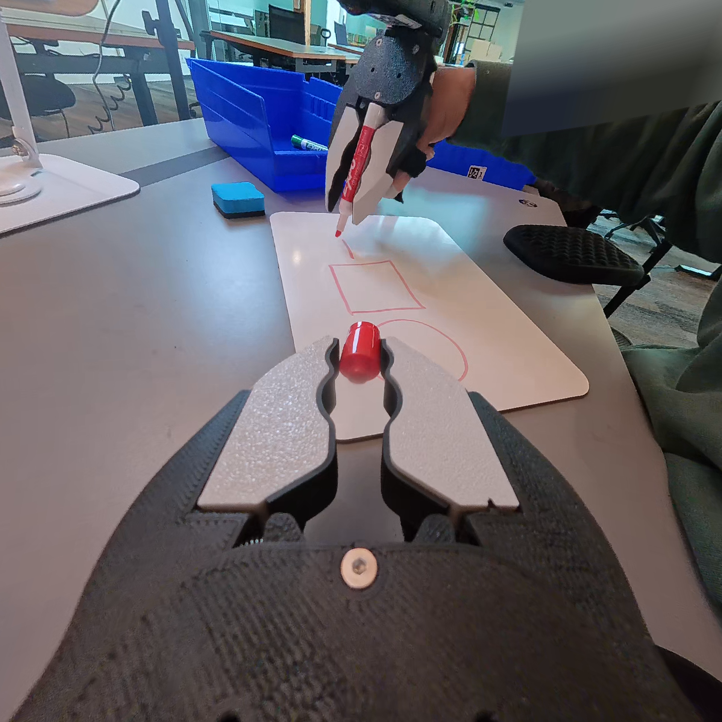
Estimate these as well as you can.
From the lens, the spot at [586, 411] is about 229 millimetres away.
From the lens, the spot at [224, 150] is about 513 millimetres away.
From the lens, the spot at [460, 450] is about 76 millimetres away.
From the lens, the spot at [615, 270] is about 380 millimetres away.
From the lens, the spot at [251, 53] is about 2724 millimetres away.
From the lens, the spot at [503, 5] is about 4776 millimetres away.
